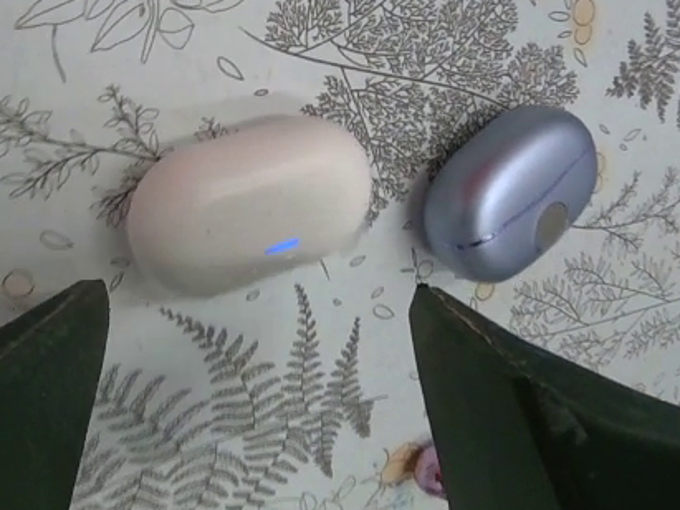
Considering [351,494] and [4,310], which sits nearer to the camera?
[4,310]

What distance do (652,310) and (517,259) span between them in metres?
0.140

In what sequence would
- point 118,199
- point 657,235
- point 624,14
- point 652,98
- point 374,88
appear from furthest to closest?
point 657,235 → point 652,98 → point 624,14 → point 374,88 → point 118,199

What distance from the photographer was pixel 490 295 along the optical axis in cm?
25.1

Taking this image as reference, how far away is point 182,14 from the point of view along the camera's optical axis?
0.507ft

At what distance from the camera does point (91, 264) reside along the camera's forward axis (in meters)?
0.162

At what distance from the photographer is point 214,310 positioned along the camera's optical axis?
0.613 feet

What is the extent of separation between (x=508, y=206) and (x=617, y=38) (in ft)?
0.307

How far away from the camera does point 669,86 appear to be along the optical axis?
271mm

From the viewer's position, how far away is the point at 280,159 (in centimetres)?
15.7

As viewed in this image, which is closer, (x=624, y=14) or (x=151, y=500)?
(x=151, y=500)

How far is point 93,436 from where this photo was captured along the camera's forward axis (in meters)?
0.178

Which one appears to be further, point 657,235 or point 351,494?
point 657,235

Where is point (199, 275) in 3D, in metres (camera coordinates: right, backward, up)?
(-0.034, -0.155, -0.005)

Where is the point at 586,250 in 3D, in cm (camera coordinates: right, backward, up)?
(9.9, -27.5, 0.2)

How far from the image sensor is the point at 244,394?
203 mm

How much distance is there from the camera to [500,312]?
0.258 metres

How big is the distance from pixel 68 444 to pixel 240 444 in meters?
0.093

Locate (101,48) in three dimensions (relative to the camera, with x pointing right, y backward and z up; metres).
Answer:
(-0.056, -0.146, 0.049)

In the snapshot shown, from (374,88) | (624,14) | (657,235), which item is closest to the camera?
(374,88)

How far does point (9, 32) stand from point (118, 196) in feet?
0.152

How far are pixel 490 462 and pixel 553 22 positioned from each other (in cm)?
16.9

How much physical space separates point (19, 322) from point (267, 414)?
0.366 feet
